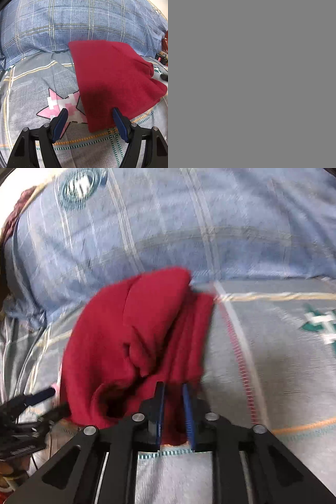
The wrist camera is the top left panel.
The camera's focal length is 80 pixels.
| the grey patterned bedsheet at (x=28, y=82) camera depth (mm) | 173 |
| the large blue plaid pillow at (x=68, y=24) camera distance (mm) | 228 |
| farther one between the spot at (x=51, y=58) and the folded red garment at (x=112, y=80) | spot at (x=51, y=58) |
